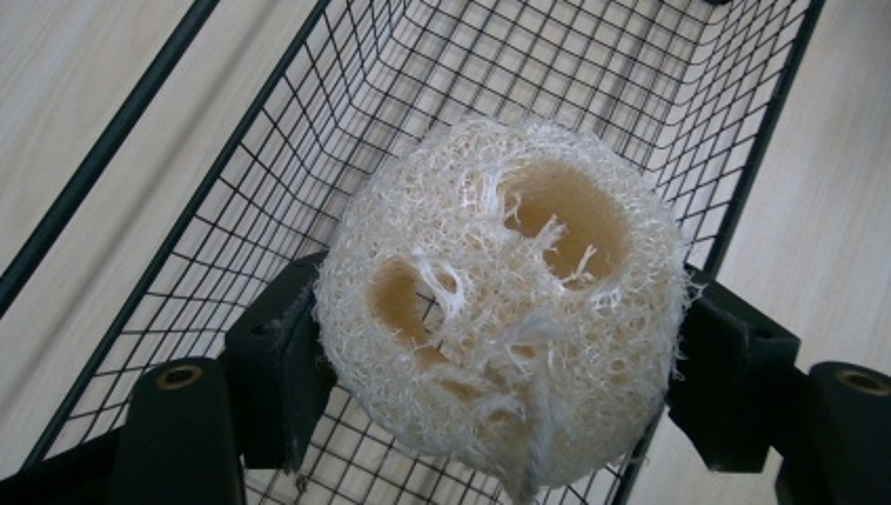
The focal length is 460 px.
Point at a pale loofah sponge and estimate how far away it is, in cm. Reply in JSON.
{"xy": [509, 224], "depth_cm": 7.4}
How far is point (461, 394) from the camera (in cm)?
6.4
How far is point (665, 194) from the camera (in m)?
0.224
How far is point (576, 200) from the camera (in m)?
0.073
